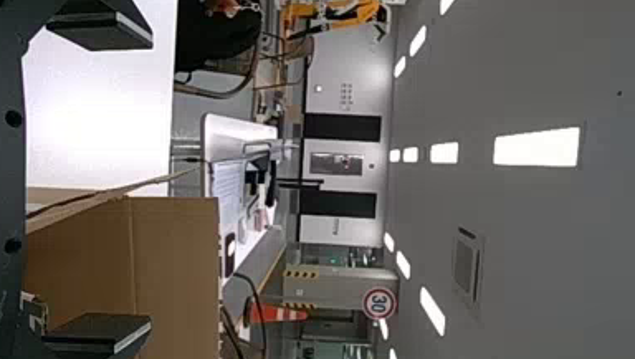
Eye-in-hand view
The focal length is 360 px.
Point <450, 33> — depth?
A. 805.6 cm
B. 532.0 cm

B

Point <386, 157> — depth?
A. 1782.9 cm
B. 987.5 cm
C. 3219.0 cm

B

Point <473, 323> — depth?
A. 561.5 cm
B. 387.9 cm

B

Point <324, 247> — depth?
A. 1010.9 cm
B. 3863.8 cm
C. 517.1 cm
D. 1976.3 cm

A

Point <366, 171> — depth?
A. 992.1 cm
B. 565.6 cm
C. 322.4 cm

A

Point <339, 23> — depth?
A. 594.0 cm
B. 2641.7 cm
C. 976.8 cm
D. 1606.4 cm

A

